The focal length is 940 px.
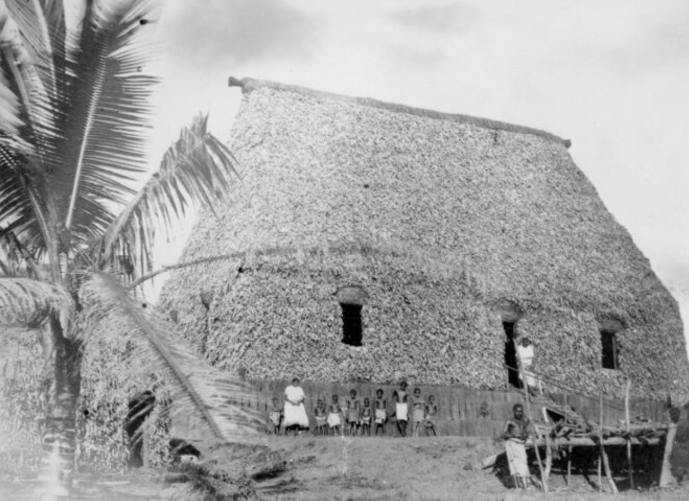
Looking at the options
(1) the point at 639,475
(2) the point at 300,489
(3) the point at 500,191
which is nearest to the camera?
(2) the point at 300,489

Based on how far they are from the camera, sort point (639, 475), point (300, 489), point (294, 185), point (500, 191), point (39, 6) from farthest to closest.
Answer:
point (500, 191)
point (294, 185)
point (639, 475)
point (300, 489)
point (39, 6)

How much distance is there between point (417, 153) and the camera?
984 inches

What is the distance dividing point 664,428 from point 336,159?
10017 mm

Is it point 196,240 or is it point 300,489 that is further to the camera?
point 196,240

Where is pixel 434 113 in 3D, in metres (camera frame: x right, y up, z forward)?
(2.57, 3.88, 26.59)

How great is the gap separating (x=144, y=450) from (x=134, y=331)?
7431mm

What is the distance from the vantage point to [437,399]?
68.8ft

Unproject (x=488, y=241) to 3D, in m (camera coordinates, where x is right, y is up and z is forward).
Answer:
(3.70, 0.22, 24.05)

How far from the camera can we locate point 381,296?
21.2 m

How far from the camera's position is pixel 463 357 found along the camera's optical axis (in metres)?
21.9

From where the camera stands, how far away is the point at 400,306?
21.3 meters

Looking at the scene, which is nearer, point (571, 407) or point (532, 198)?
point (571, 407)

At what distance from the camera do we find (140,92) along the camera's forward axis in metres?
10.0

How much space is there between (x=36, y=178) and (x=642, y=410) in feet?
63.7

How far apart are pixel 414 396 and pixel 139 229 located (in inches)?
440

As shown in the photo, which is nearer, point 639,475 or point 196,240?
point 639,475

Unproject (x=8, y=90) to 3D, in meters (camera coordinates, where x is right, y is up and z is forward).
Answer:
(-3.43, 1.64, 9.55)

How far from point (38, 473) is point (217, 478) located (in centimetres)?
370

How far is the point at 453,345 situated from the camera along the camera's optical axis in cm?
2181

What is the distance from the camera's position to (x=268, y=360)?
19.3 m

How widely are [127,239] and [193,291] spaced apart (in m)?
11.0

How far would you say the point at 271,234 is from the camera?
20.7 m
